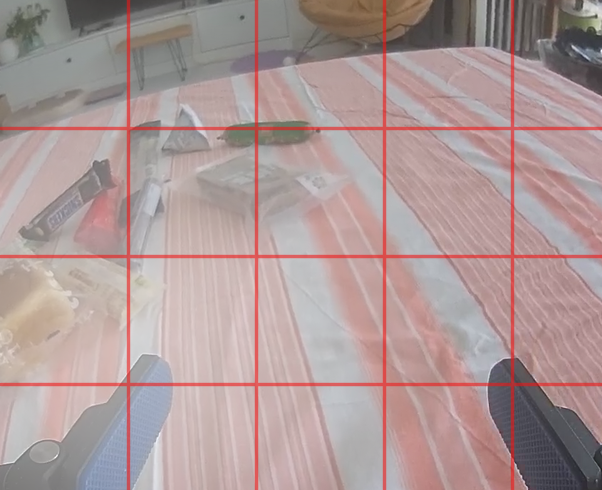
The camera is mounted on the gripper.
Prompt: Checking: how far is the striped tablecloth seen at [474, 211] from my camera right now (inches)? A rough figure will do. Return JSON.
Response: {"estimate_in": 13}

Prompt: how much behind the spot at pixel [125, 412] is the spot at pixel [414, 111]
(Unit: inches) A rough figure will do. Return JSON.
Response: {"estimate_in": 16}

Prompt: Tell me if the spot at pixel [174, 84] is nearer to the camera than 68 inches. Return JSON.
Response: {"estimate": false}

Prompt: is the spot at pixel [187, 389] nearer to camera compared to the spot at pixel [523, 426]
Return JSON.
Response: {"estimate": false}

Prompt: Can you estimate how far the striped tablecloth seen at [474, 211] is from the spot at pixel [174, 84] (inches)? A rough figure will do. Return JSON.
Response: {"estimate_in": 100}

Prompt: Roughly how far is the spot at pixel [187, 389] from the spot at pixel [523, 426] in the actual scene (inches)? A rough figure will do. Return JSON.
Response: {"estimate_in": 7}

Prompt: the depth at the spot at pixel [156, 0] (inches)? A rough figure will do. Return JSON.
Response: {"estimate_in": 100}

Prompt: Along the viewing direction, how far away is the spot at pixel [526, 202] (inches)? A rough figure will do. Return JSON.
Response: {"estimate_in": 13}

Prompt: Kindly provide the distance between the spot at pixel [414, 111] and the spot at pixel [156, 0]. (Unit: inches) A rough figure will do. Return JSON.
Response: {"estimate_in": 110}

